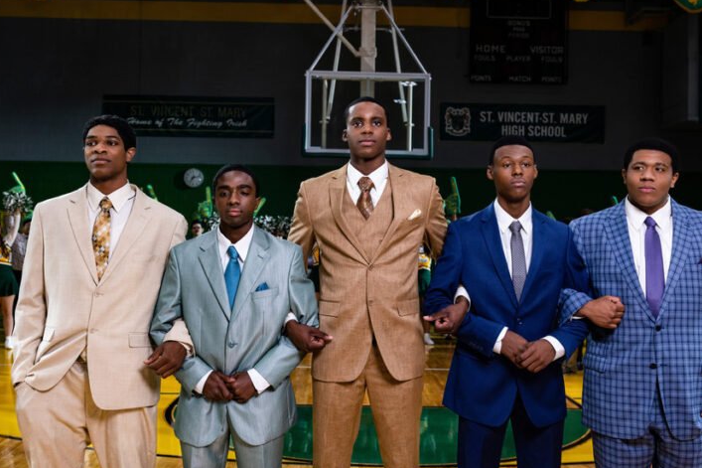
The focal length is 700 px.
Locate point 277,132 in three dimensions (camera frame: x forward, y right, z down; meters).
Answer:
(12.01, -1.25, -1.72)

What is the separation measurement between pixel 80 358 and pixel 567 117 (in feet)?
35.6

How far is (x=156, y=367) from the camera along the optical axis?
2.25 meters

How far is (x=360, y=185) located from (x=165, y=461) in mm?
2447

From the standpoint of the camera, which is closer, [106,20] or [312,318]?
[312,318]

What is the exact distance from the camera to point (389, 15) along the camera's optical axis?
829 centimetres

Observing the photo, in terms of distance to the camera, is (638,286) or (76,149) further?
(76,149)

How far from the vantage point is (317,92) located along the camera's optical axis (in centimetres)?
1142

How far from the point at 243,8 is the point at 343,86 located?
7.35 ft

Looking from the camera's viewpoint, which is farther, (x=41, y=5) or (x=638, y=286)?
(x=41, y=5)

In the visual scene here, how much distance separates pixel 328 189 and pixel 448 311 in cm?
65

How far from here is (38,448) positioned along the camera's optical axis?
91.0 inches

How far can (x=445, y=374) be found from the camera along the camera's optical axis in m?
7.19

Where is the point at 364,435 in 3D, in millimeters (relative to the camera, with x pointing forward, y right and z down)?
(4637, 92, 1328)

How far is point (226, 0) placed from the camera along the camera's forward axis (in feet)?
39.3

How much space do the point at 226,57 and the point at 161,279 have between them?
33.3 feet

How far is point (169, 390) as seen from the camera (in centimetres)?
614

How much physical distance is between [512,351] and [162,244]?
1249mm

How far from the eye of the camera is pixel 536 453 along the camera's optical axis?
238cm

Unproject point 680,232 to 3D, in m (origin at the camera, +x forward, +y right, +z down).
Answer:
(2.31, 1.09, -0.01)

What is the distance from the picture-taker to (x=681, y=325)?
225cm
